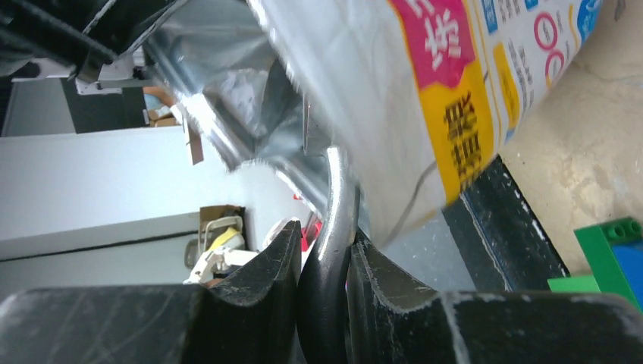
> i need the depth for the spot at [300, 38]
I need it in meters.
0.100
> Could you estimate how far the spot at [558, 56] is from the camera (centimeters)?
15.3
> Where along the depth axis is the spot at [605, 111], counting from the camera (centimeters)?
23.0
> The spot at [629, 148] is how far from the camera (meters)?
0.220
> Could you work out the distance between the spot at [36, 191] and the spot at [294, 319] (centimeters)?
319.4
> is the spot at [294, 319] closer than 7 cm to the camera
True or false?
False.
